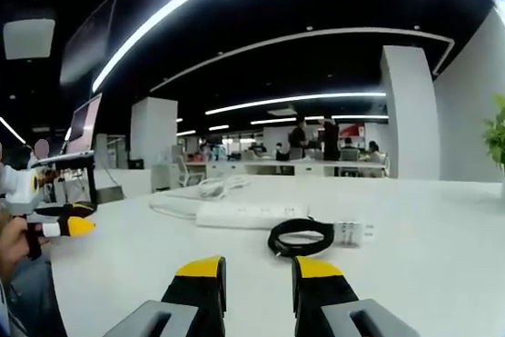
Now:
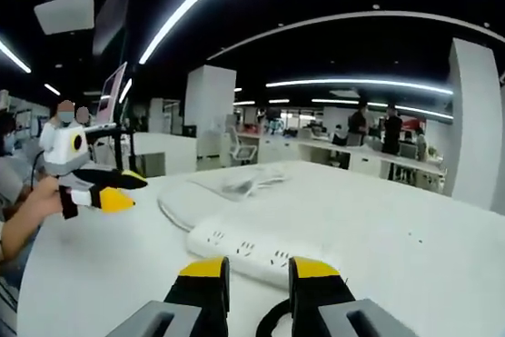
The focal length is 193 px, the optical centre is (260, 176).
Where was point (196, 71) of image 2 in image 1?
[140, 103]
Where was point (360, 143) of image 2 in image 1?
[302, 156]
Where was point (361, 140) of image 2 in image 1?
[302, 153]
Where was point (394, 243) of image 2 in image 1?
[340, 205]
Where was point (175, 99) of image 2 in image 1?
[119, 134]
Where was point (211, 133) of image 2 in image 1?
[158, 166]
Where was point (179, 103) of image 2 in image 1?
[124, 137]
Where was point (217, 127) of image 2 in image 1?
[164, 159]
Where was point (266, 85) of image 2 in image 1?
[206, 113]
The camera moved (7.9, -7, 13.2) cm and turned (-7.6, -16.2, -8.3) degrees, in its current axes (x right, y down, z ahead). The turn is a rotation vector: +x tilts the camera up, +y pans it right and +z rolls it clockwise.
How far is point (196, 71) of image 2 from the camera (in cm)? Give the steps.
In image 1: (140, 103)
Lens distortion: too large to triangulate
Estimated depth ≈ 414.5 cm
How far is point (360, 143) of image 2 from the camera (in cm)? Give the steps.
In image 1: (302, 156)
Lens distortion: too large to triangulate
Estimated depth ≈ 283.2 cm
